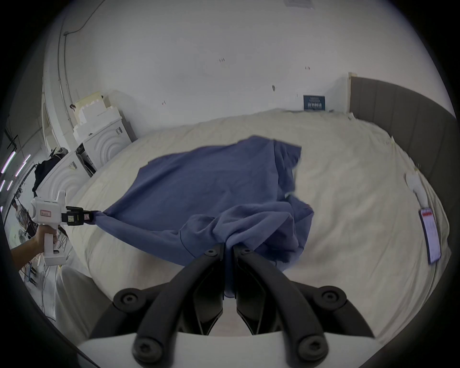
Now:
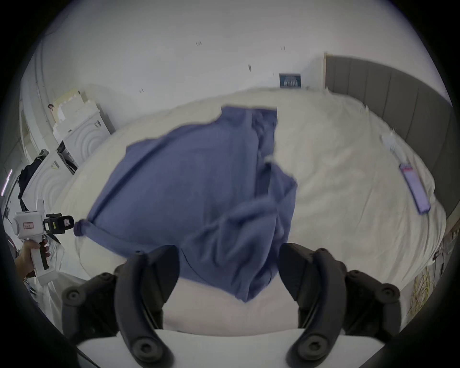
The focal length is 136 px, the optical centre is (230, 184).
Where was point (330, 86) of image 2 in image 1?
[355, 110]
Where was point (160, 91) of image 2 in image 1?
[182, 105]
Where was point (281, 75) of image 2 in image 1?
[305, 96]
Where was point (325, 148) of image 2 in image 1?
[348, 195]
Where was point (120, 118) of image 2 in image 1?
[142, 127]
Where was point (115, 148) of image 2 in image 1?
[133, 160]
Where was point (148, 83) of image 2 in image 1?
[171, 95]
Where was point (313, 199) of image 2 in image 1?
[325, 260]
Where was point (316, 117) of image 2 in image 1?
[341, 152]
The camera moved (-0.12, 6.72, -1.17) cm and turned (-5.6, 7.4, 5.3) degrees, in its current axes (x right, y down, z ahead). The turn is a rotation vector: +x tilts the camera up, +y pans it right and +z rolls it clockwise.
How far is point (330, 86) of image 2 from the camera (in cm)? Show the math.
Same point in image 1: (355, 110)
Lens distortion: too large to triangulate
Depth ≈ 60.5 cm
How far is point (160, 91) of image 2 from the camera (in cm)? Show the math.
Same point in image 1: (182, 105)
Lens distortion: too large to triangulate
Depth ≈ 92.5 cm
